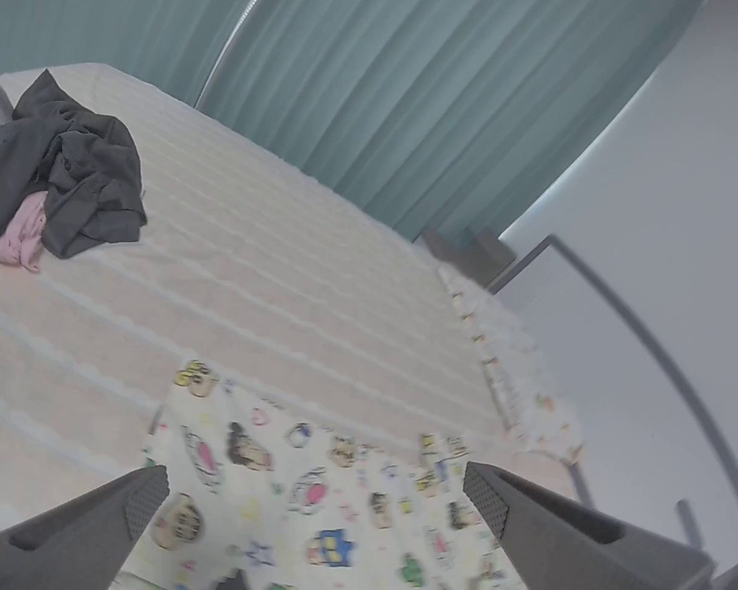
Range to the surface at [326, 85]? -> 123.2 centimeters
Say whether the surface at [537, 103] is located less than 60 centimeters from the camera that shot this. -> nope
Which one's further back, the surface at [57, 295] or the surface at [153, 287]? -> the surface at [153, 287]
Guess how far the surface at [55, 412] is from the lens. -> 18.2 centimeters
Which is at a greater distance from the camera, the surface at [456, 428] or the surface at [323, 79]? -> the surface at [323, 79]
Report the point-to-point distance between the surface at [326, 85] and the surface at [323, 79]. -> 2.8 centimeters
